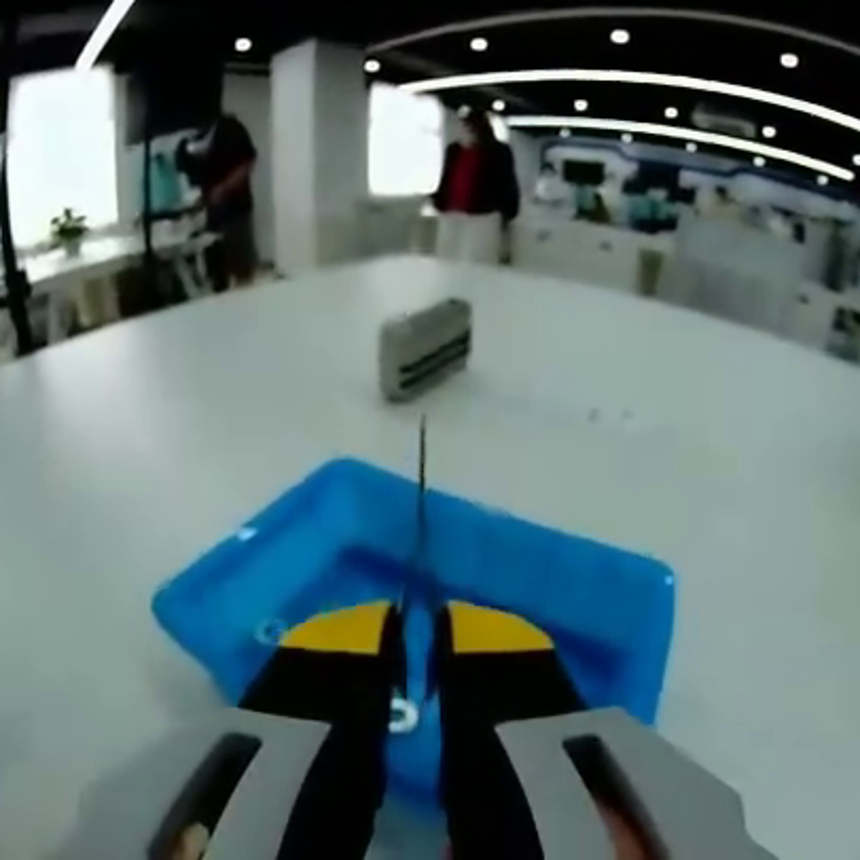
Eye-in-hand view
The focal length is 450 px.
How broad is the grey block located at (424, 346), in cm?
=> ~7.0 centimetres
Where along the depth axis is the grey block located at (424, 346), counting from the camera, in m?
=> ~0.387 metres
